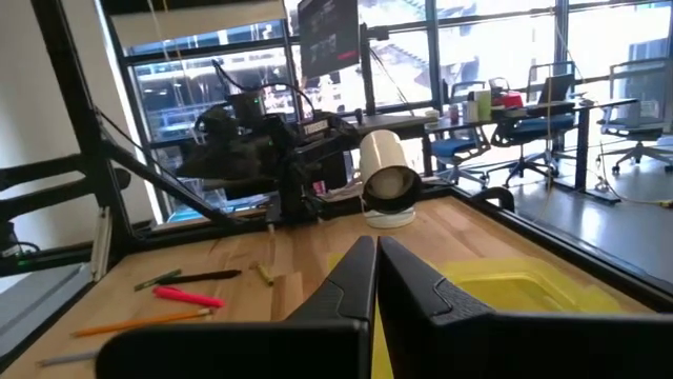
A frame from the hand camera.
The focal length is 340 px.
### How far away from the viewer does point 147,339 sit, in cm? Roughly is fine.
4 cm

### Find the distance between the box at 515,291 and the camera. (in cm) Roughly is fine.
42 cm

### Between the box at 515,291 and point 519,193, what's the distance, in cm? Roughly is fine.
308 cm

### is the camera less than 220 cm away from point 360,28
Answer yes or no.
yes

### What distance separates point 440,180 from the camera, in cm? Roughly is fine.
84 cm

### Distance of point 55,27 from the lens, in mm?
580 mm

